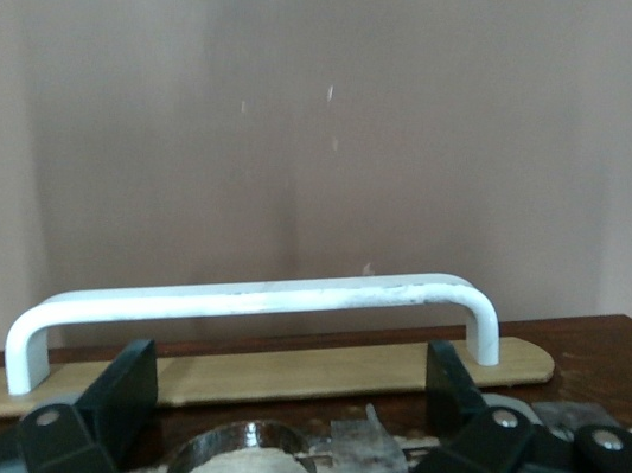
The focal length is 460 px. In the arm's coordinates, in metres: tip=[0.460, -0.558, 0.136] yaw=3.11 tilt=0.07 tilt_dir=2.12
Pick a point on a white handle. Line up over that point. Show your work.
White handle: pixel (135, 304)
Where the gripper would land: (291, 367)
Gap right in the image ≈ -0.057 m
Gap up in the image ≈ 0.023 m
Image right, in the arm's axes = (cos(yaw), sin(yaw)) = (cos(3.11), sin(3.11)) = (-1.000, 0.032)
Image up, in the arm's axes = (-sin(yaw), cos(yaw)) = (-0.032, -1.000)
Move = gap right × image right + gap up × image up = -0.057 × (-1.000, 0.032) + 0.023 × (-0.032, -1.000) = (0.056, -0.025) m
New position = tip + move = (0.460, -0.558) + (0.056, -0.025) = (0.516, -0.583) m
Length of the move = √(0.056² + (-0.025)²) = 0.061 m
Lined up already (within 0.02 m)? 0.061 ≥ 0.02, so no
